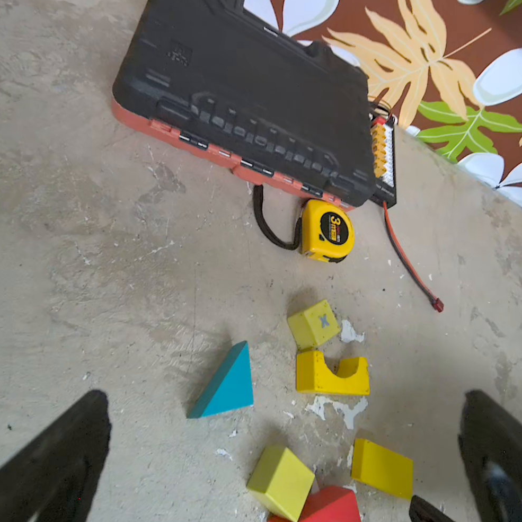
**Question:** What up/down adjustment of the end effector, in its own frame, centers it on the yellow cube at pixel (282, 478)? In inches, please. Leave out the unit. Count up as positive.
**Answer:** -6.8

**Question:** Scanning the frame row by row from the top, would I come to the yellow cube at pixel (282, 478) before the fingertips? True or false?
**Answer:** False.

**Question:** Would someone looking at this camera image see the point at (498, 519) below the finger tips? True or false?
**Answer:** True.

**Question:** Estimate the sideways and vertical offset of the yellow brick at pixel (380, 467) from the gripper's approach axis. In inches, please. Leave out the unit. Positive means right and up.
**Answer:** (+3.3, -9.0)

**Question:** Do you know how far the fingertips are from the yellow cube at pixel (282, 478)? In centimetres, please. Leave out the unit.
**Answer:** 18.9

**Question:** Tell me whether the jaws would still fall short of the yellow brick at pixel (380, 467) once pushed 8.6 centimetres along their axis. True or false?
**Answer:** True.

